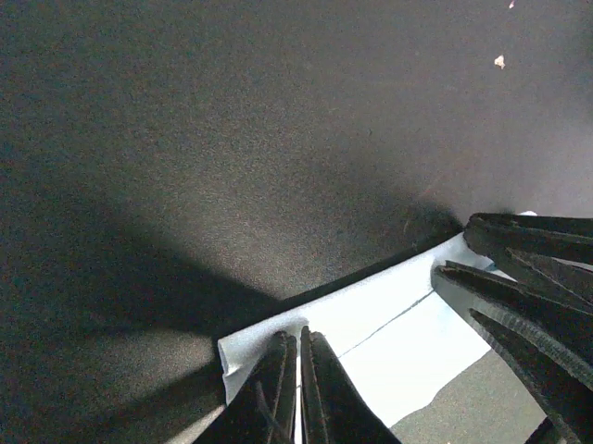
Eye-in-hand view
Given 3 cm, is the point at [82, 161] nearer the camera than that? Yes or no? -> no
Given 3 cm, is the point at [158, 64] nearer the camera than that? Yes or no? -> no
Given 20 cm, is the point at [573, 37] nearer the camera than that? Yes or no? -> yes
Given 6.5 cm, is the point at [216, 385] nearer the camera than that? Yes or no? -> no
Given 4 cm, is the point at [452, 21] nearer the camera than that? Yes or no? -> no
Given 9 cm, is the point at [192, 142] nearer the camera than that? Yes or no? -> yes
